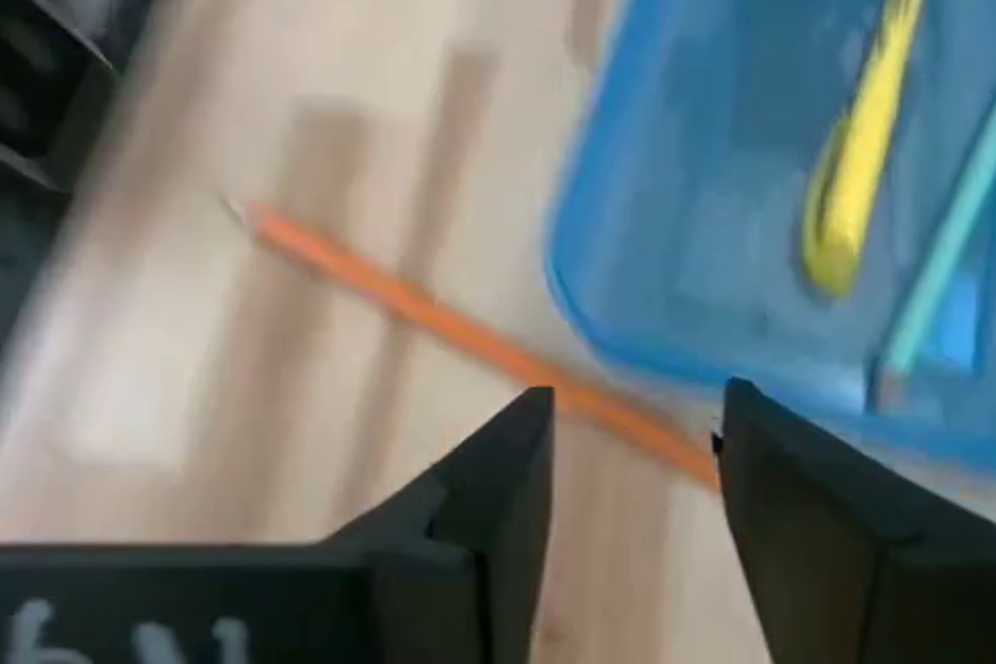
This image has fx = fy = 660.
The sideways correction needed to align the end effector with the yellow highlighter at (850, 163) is 6.2 centimetres to the right.
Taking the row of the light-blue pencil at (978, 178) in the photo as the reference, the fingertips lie below it.
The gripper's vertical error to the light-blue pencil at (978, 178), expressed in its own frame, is 2.4 centimetres up.
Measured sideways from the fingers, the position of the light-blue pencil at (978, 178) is 10.1 centimetres to the right.
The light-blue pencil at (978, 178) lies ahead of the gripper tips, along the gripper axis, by 8.7 centimetres.
